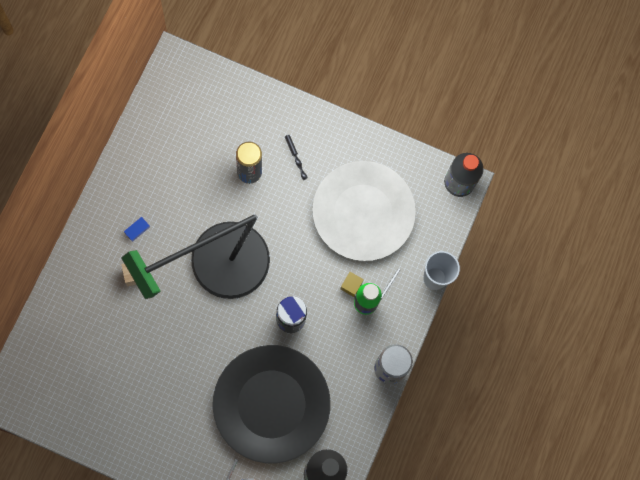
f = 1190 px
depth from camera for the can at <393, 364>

~2.34 metres

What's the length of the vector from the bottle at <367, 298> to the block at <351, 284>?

~0.11 metres

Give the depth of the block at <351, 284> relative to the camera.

~2.46 metres

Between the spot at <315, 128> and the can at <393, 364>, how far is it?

~0.56 metres

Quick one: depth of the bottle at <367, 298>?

~2.37 metres

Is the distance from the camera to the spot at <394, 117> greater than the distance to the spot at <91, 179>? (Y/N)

Y

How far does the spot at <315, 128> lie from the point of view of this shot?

~2.57 metres

